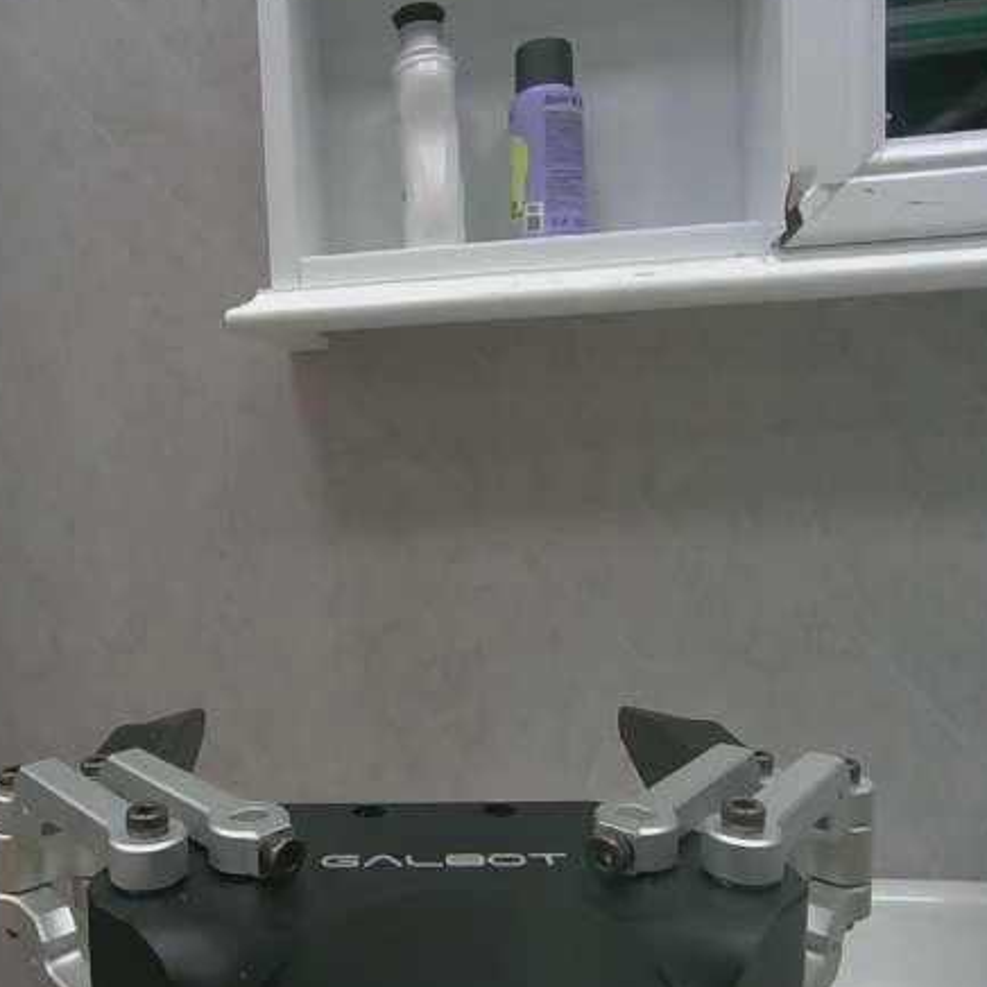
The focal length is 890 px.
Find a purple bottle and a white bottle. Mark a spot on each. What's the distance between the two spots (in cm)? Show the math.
Purple bottle: pixel (551, 136), depth ~ 49.3 cm
White bottle: pixel (426, 125), depth ~ 50.0 cm
Gap across the image ~ 6.9 cm
Depth gap = 50.0 - 49.3 = 0.7 cm
Total distance = sqrt(gap across the image**2 + depth gap**2) = sqrt(6.9**2 + 0.7**2) = 6.9 cm
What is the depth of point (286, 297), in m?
0.476
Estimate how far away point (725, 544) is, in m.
0.556
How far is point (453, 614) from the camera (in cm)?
59.0
